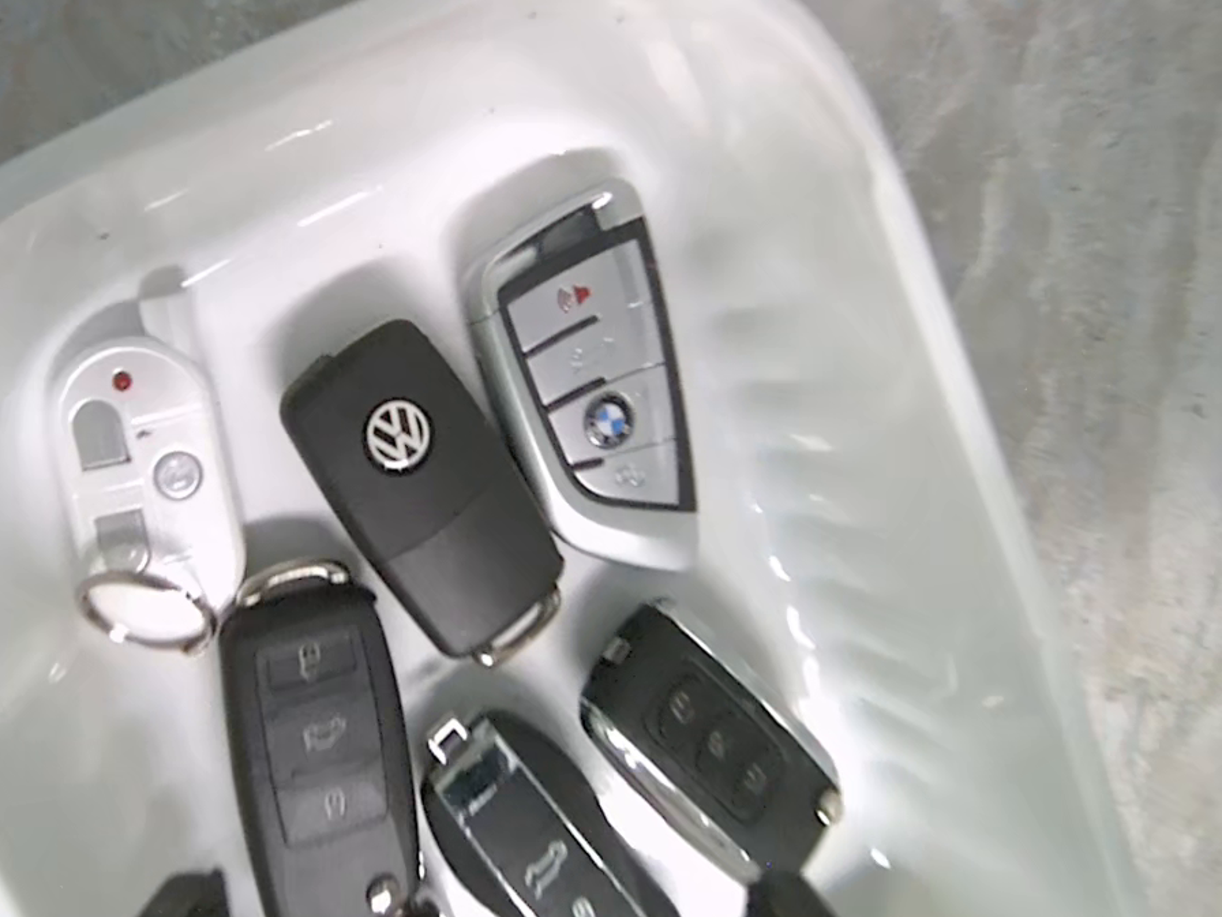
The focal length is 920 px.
In the real world, how long is the black car key located at (416, 472)?
A: 0.045 metres
B: 0.066 metres
Answer: B
Width of the black car key located at (416, 472) please.
A: 0.033 metres
B: 0.005 metres
C: 0.010 metres
D: 0.018 metres
Answer: A
